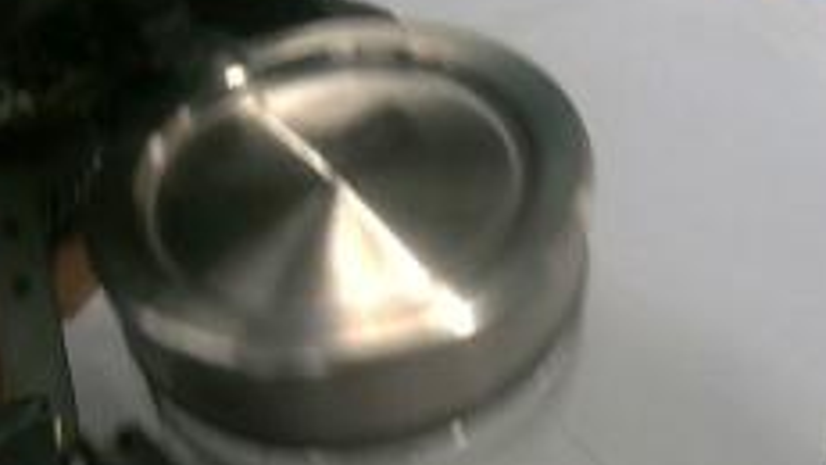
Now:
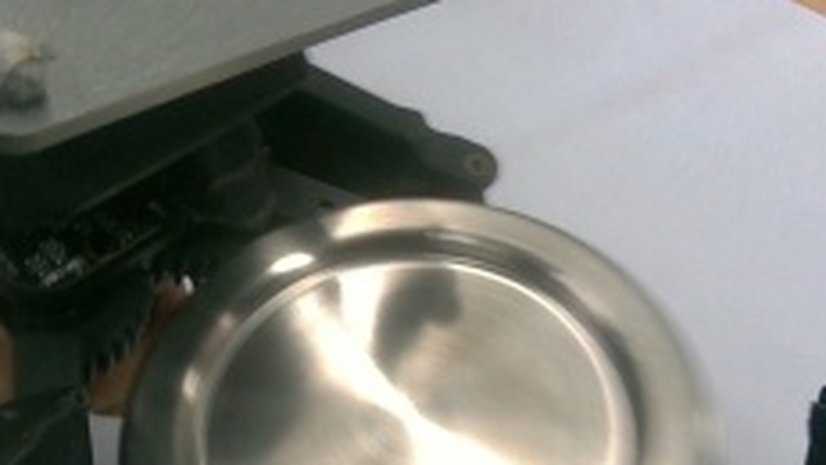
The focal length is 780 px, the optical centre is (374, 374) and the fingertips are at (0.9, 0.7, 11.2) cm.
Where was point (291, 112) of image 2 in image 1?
out of view
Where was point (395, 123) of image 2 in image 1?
out of view
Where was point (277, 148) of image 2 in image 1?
[197, 8]
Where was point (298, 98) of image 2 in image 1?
out of view
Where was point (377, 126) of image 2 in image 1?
out of view
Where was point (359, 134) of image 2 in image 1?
out of view
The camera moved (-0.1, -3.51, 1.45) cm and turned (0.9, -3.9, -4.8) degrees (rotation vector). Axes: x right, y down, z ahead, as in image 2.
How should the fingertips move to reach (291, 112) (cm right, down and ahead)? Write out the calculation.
In image 1: out of view, so can't triangulate
Estimated depth ~ 14.1 cm
Right of the camera = (x - centre x) * depth / focal length = (291 - 374) * 14.1 / 780 = -1.5 cm
Down from the camera = (y - centre y) * depth / focal length = (112 - 374) * 14.1 / 780 = -4.7 cm
From the fingertips = (right, down, depth) - fingertips = (-1.5, -4.7, 14.1) - (0.9, 0.7, 11.2) = (-2.4, -5.4, 2.9) cm
Would closing now pinch that exact spot? no
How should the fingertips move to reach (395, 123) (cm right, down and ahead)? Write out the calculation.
In image 1: out of view, so can't triangulate
Estimated depth ~ 14.4 cm
Right of the camera = (x - centre x) * depth / focal length = (395 - 374) * 14.4 / 780 = 0.4 cm
Down from the camera = (y - centre y) * depth / focal length = (123 - 374) * 14.4 / 780 = -4.6 cm
From the fingertips = (right, down, depth) - fingertips = (0.4, -4.6, 14.4) - (0.9, 0.7, 11.2) = (-0.5, -5.3, 3.2) cm
Would closing now pinch that exact spot? no
